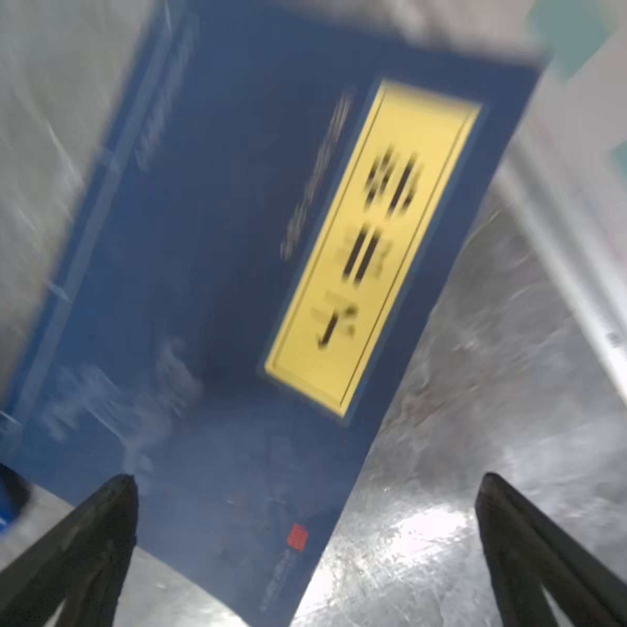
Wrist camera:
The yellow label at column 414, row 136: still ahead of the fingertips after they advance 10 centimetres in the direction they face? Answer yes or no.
No.
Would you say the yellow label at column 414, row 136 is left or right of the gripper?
right
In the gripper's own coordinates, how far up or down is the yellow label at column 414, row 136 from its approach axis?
8.3 centimetres up.
